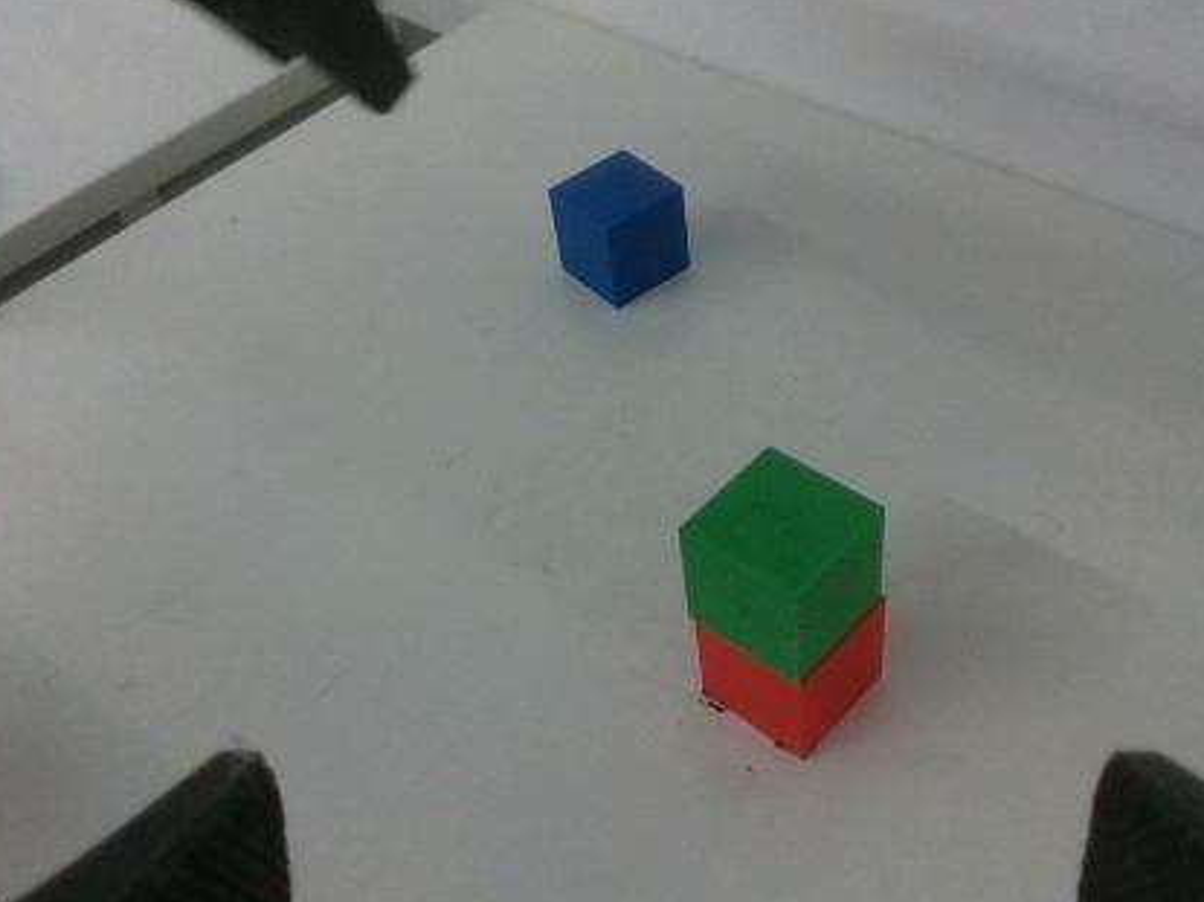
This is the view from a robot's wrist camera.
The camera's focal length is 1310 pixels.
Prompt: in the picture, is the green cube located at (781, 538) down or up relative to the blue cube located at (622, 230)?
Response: down

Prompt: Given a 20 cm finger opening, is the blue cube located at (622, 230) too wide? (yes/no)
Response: no

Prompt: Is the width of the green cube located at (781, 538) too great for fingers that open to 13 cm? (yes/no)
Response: no

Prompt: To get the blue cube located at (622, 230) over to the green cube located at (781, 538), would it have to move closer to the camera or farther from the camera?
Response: closer

